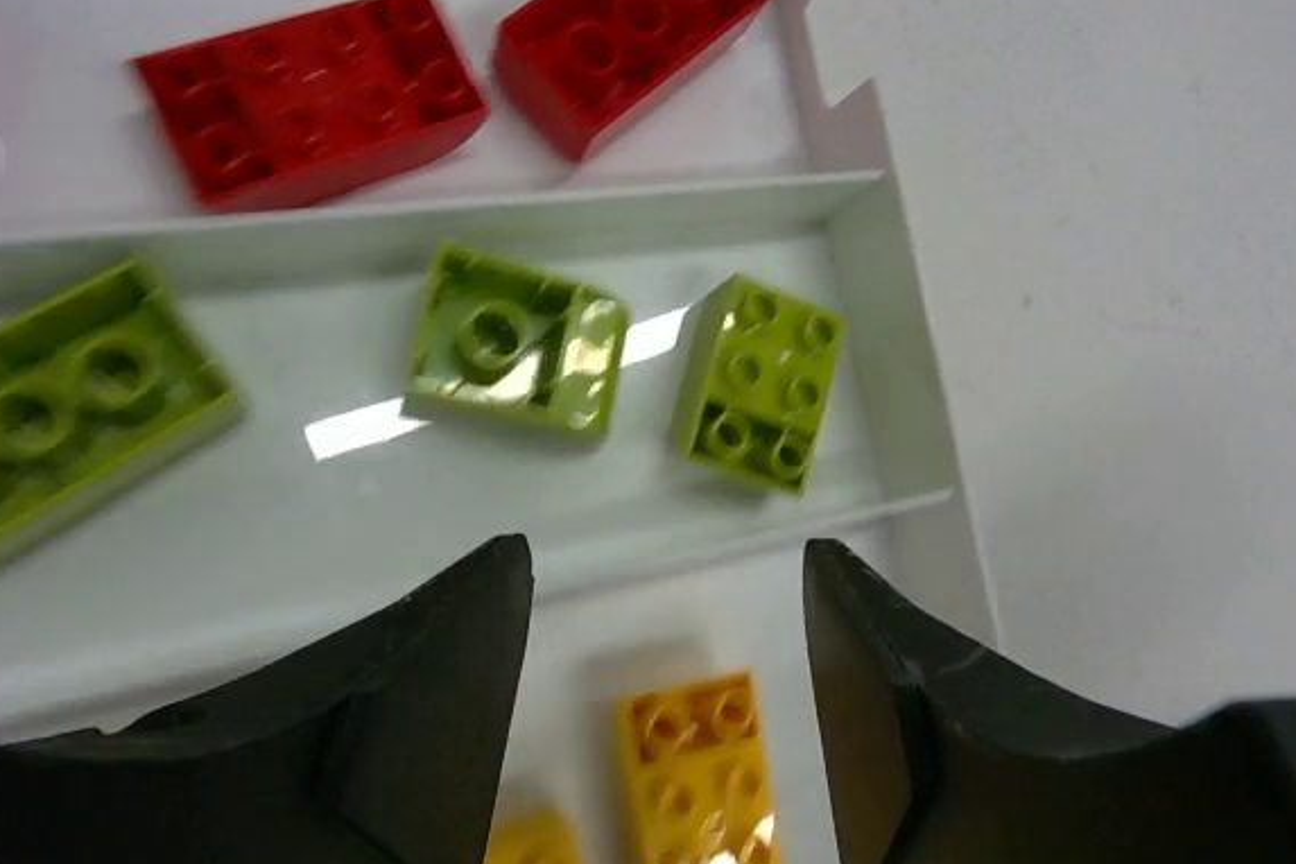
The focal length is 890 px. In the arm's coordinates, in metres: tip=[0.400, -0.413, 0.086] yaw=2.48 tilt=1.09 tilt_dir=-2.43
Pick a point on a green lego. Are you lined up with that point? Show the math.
Green lego: at (102, 390)
Going straight down, the gripper lands at: (596, 571)
Error right in the picture ≈ -0.097 m
Error up in the picture ≈ 0.032 m
Picture right, in the arm's axes = (cos(yaw), sin(yaw)) = (cos(2.48), sin(2.48)) = (-0.789, 0.614)
Picture up, in the arm's axes = (-sin(yaw), cos(yaw)) = (-0.614, -0.789)
Move = error right * picture right + error up * picture up = -0.097 * (-0.789, 0.614) + 0.032 * (-0.614, -0.789) = (0.057, -0.085) m
Target = tip + move = (0.400, -0.413) + (0.057, -0.085) = (0.457, -0.498) m
Length of the move = sqrt(0.057^2 + (-0.085)^2) = 0.102 m
Lined up (within 0.02 m)? 0.102 >= 0.02, so no
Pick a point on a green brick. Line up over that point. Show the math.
Green brick: at (519, 344)
Going straight down, the gripper lands at: (596, 571)
Error right in the picture ≈ -0.021 m
Error up in the picture ≈ 0.047 m
Picture right, in the arm's axes = (cos(yaw), sin(yaw)) = (cos(2.48), sin(2.48)) = (-0.789, 0.614)
Picture up, in the arm's axes = (-sin(yaw), cos(yaw)) = (-0.614, -0.789)
Move = error right * picture right + error up * picture up = -0.021 * (-0.789, 0.614) + 0.047 * (-0.614, -0.789) = (-0.012, -0.050) m
Target = tip + move = (0.400, -0.413) + (-0.012, -0.050) = (0.388, -0.463) m
Length of the move = sqrt((-0.012)^2 + (-0.050)^2) = 0.051 m
Already lined up (within 0.02 m)? 0.051 >= 0.02, so no
